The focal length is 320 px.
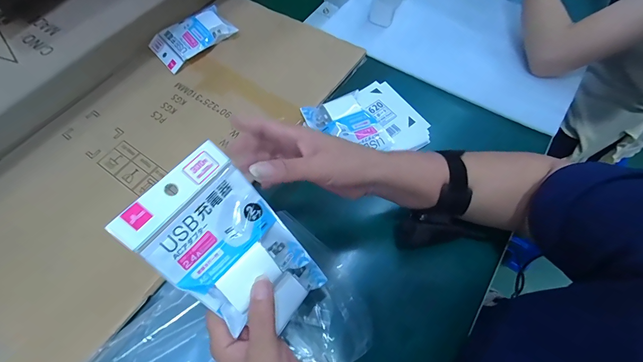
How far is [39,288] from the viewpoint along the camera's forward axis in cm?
34.3

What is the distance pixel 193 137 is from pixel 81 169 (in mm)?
149

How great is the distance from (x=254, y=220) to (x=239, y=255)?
0.03 m

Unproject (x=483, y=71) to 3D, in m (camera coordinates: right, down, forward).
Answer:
(0.272, -0.183, 0.536)

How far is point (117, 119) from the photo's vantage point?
18.87 inches

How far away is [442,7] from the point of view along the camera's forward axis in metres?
0.60

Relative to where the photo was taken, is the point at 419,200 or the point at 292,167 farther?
the point at 419,200

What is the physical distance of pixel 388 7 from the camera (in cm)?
55.4

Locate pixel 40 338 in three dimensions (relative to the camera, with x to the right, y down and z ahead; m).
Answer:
(-0.285, 0.159, 0.323)

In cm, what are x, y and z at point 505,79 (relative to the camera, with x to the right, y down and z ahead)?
(29.9, -16.4, 51.8)

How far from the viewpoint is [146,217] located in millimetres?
225

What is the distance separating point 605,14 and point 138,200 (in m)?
0.61

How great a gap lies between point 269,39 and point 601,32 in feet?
1.64

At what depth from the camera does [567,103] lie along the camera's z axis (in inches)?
17.48

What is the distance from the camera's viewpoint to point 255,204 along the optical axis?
27.9 centimetres

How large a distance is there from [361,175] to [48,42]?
24.50 inches

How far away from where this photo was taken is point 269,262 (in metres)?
0.26

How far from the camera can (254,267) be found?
256mm

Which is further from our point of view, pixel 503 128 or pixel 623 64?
pixel 623 64

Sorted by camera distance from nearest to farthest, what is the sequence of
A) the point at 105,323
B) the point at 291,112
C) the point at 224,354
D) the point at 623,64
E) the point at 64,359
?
the point at 224,354
the point at 64,359
the point at 105,323
the point at 291,112
the point at 623,64

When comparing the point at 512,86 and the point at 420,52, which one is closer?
the point at 512,86

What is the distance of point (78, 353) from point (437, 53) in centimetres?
65.8

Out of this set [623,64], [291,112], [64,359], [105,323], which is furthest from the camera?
[623,64]
